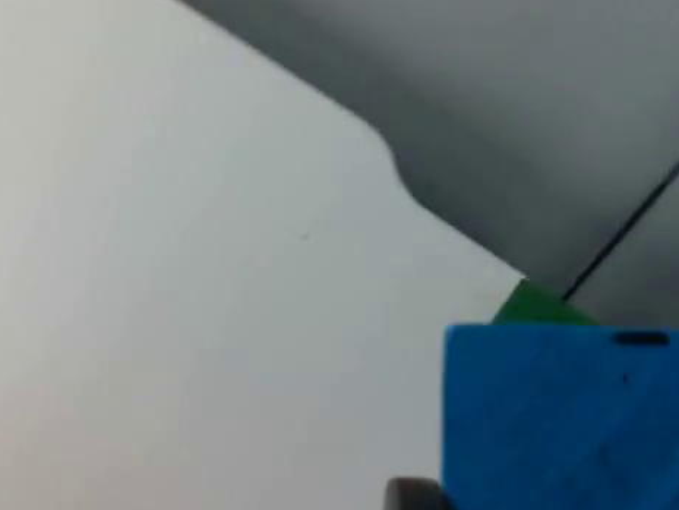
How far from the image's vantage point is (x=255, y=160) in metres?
0.523

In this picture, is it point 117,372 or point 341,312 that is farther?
point 341,312

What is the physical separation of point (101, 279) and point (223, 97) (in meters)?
0.141

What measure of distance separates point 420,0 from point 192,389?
273 mm

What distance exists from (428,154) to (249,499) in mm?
306

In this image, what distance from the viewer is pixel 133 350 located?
45.2 centimetres

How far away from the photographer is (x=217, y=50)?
1.830ft

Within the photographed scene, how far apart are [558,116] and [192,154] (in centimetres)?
21.5

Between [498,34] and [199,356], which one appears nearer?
[199,356]

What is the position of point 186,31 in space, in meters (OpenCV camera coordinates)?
(-0.095, -0.138, 0.561)

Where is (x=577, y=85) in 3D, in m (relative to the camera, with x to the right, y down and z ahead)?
(0.132, -0.094, 0.516)

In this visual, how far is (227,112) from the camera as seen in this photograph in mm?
536

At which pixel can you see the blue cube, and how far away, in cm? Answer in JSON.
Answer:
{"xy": [602, 456], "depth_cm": 12.1}

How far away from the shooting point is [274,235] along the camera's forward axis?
50.1 cm

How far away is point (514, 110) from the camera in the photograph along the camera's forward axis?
0.559m

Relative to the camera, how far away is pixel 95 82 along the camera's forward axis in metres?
0.530

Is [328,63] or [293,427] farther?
[328,63]

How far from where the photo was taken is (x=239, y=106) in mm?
540
